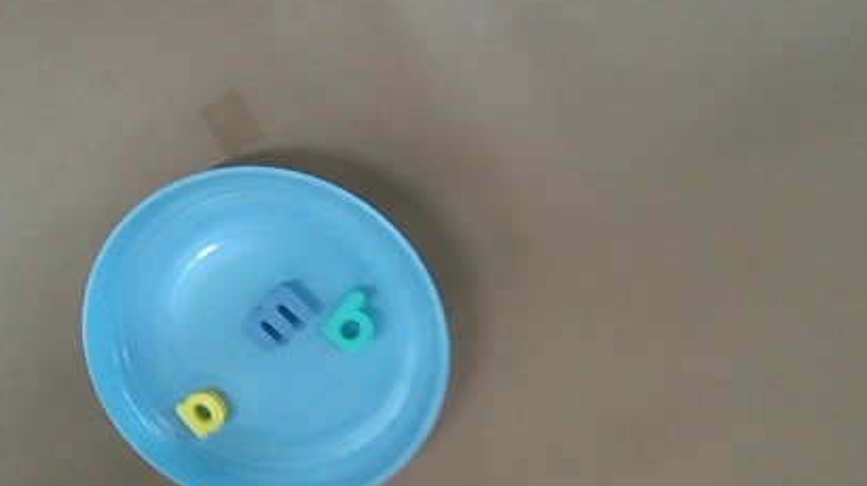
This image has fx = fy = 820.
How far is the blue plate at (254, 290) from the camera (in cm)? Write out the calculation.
True size ≈ 19.6 cm
Edge pixels: (136, 210), (397, 470)
Size in pixels = sqrt((397 - 136)^2 + (470 - 210)^2) = 368 px
Depth = focal length * true size / size in pixels = 820 * 19.6 / 368 = 43.7 cm
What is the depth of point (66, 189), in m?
0.443
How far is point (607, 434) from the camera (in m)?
0.452
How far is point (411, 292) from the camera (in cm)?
42.7
